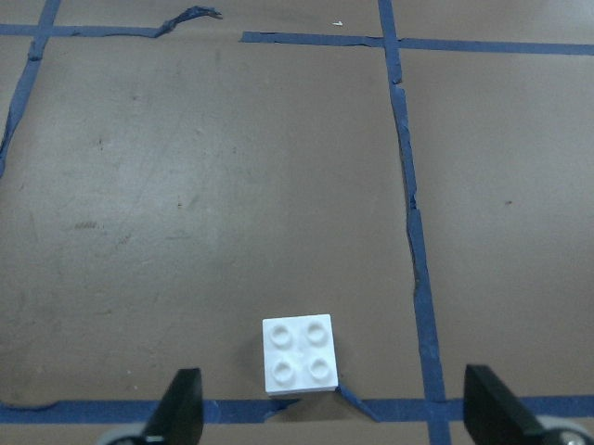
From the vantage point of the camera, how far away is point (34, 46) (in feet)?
0.944

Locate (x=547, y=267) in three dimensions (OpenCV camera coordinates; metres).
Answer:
(0.137, 0.025, 0.238)

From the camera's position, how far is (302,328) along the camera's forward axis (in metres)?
0.196

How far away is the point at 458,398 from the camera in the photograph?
207mm

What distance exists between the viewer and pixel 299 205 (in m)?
0.248

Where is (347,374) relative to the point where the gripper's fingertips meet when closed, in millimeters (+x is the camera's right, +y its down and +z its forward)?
(12, 16, 49)

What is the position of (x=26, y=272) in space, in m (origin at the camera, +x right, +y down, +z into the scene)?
(-0.141, 0.026, 0.223)

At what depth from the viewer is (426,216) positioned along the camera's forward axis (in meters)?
0.248

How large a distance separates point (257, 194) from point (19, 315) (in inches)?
5.33

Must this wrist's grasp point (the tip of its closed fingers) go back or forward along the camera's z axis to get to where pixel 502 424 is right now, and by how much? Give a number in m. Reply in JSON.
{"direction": "back", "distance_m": 0.042}

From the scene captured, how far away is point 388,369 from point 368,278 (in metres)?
0.047

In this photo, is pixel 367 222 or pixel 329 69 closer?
pixel 367 222

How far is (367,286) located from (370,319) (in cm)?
1.8

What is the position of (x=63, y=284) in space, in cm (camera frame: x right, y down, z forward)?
(-12.1, 3.2, 22.2)

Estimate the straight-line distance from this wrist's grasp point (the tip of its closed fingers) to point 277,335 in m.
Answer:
0.041

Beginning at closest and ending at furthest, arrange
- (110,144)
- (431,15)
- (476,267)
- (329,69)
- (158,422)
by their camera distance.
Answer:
(158,422)
(476,267)
(110,144)
(329,69)
(431,15)

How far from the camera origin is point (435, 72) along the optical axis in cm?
29.5

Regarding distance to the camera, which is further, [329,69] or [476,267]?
[329,69]

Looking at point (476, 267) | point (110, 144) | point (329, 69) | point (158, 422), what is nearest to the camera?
point (158, 422)

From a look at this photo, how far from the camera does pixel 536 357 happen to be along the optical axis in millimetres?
217

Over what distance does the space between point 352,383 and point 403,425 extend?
1.16 inches

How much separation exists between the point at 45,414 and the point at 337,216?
0.172 m

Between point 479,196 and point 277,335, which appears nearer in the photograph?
point 277,335

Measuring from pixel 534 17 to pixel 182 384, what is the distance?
0.351 meters

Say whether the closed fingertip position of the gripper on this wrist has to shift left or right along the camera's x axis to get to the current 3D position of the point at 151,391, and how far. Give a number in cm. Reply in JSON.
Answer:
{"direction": "left", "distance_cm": 8.1}

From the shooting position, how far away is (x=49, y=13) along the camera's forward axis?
0.301 metres

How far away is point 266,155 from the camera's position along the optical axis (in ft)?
0.855
